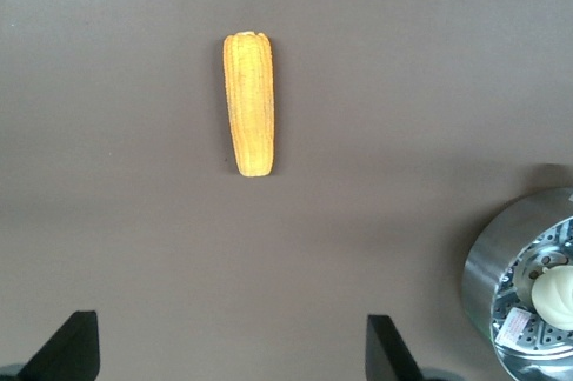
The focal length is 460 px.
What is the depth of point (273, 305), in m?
0.575
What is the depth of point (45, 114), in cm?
51.5
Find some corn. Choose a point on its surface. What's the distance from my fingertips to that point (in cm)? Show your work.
Where the fingertips would meet: pixel (236, 325), depth ≈ 16.4 cm
Corn: pixel (248, 69), depth ≈ 46.4 cm
Forward = object depth - fingertip depth = 46.4 - 16.4 = 30.0 cm
Right of the fingertips ≈ -0.7 cm
Down from the fingertips ≈ -15.1 cm
Straight-line distance = √(forward² + right² + down²) = √(30.0² + (-0.7)² + (-15.1)²) = 33.6 cm
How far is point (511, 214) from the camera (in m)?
0.531
